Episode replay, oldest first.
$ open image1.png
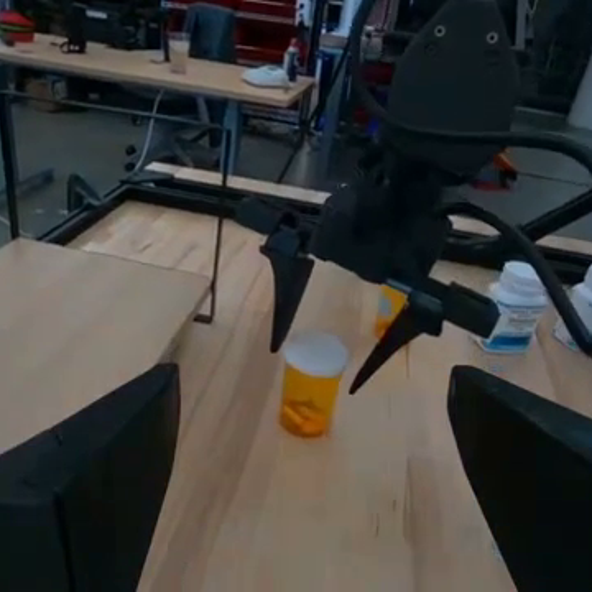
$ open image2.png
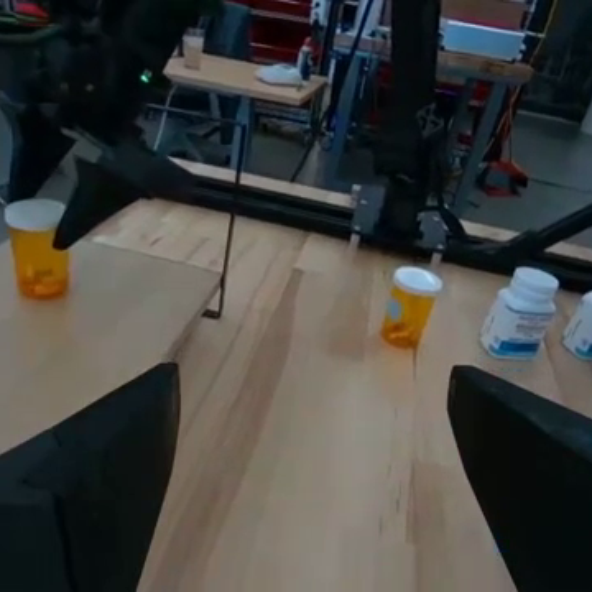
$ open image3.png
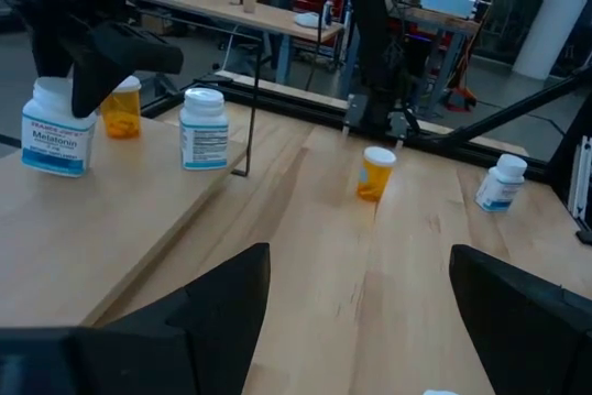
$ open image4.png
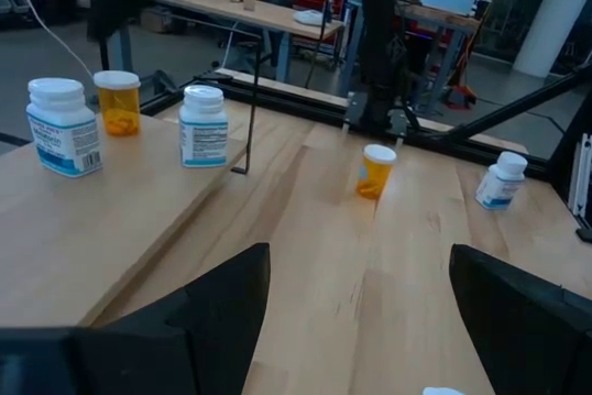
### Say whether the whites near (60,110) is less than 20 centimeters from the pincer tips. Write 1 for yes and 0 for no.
0

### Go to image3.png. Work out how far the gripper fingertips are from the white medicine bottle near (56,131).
34.0 centimeters.

